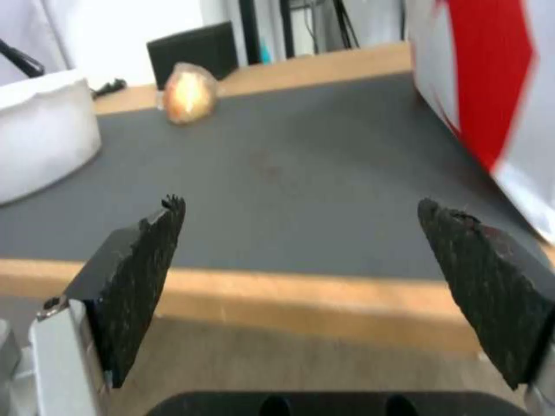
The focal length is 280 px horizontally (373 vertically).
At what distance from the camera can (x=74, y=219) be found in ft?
1.083

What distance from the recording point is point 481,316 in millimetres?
89

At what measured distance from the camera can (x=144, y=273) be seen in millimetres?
93

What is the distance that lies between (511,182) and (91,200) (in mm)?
432

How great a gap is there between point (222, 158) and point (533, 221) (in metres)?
0.313

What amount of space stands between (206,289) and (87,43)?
1.029 m

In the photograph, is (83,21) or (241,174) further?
(83,21)

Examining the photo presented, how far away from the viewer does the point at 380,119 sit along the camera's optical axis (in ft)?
1.209

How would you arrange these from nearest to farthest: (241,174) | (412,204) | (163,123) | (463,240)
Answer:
(463,240) < (412,204) < (241,174) < (163,123)

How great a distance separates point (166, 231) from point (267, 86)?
520mm

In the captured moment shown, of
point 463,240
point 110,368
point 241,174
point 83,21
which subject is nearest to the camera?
point 110,368

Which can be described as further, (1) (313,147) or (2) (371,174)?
(1) (313,147)

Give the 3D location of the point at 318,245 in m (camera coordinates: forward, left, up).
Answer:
(0.226, -0.031, -0.023)

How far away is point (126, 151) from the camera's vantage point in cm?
46.6

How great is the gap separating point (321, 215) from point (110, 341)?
0.197 metres

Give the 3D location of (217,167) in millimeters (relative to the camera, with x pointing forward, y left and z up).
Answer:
(359, 78, 39)

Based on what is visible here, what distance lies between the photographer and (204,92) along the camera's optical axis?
19.58 inches

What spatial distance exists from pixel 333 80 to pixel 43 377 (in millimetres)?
550

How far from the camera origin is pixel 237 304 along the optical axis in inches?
8.13

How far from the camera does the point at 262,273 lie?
217 millimetres

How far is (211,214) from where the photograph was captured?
285mm

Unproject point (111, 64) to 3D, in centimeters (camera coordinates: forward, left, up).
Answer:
(94.0, 56.4, 36.1)
